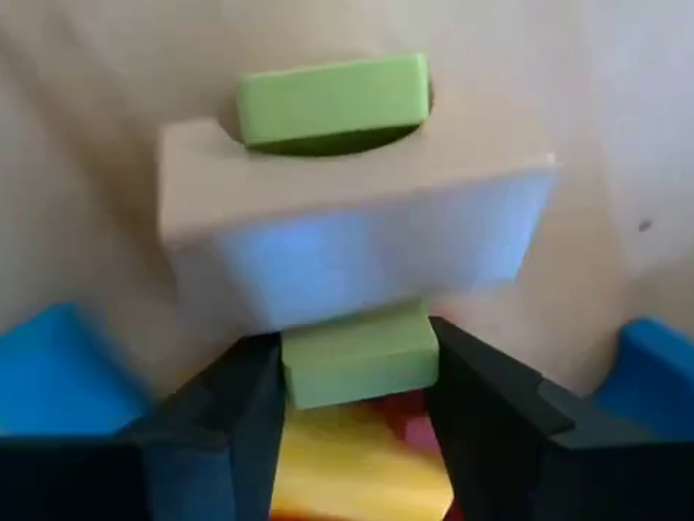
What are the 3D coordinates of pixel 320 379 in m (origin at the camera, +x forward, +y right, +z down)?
(0.086, -0.005, 0.022)

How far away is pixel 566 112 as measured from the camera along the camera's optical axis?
0.383 feet

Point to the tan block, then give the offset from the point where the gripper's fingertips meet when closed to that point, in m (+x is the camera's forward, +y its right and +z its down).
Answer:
[350,217], offset (-0.038, -0.003, -0.025)

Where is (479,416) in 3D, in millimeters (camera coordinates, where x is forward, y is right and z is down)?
(81, 22, 26)

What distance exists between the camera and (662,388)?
0.132 meters

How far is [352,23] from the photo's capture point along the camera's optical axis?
0.098 m

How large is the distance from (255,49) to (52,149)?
4.7 cm

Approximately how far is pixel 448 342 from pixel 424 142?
3.8cm

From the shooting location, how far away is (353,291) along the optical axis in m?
0.084

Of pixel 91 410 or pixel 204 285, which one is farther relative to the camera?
pixel 91 410

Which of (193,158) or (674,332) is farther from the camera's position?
(674,332)

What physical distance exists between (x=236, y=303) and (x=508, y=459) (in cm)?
4.9

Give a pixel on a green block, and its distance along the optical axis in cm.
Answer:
[357, 359], 8.6 cm

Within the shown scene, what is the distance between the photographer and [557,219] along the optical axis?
0.419ft

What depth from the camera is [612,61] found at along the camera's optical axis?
114 millimetres

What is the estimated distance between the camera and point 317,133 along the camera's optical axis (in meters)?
0.076

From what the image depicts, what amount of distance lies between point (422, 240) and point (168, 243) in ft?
0.132

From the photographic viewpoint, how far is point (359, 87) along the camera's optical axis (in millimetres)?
75

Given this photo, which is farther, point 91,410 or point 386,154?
point 91,410
